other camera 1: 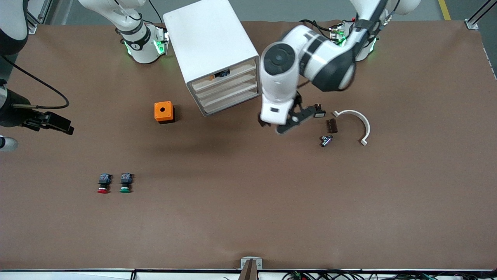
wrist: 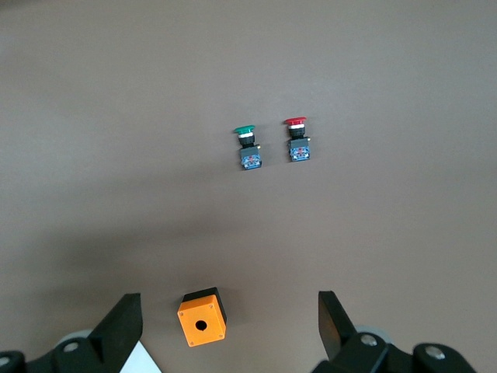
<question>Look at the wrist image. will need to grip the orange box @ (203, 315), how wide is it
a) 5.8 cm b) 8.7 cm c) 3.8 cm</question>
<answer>b)</answer>
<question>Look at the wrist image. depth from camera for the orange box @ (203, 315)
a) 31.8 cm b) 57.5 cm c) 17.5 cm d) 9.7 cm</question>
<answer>b)</answer>
